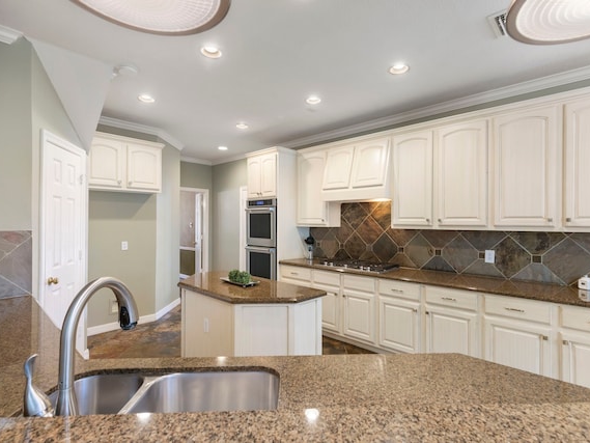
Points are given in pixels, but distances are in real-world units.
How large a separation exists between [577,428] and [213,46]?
101 inches

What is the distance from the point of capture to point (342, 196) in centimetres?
386

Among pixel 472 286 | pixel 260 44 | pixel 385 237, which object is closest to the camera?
pixel 260 44

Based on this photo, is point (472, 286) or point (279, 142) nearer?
point (472, 286)

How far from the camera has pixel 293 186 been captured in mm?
4470

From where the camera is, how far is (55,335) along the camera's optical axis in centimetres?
152

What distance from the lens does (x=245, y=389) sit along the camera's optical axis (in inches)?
41.3

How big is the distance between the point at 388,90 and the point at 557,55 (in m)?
1.26

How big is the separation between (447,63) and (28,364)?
2942 millimetres

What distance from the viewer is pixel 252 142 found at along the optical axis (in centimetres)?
495

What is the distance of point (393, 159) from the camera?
343 cm

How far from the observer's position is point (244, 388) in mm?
1050

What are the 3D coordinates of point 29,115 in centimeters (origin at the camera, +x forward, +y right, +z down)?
(215, -177, -71)

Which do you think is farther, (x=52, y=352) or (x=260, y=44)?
(x=260, y=44)

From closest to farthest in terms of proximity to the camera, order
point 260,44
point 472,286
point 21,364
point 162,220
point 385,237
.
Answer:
1. point 21,364
2. point 260,44
3. point 472,286
4. point 385,237
5. point 162,220

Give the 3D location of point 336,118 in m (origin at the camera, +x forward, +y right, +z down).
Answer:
(3.80, 0.51, -1.24)

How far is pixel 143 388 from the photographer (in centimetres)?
102

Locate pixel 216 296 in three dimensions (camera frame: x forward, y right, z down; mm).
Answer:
(2340, -578, 550)

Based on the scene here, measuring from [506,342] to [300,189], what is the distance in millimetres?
2905

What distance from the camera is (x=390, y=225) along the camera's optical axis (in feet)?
12.2

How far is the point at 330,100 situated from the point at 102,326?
12.5 ft

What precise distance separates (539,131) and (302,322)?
2.43m

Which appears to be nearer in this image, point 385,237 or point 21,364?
point 21,364
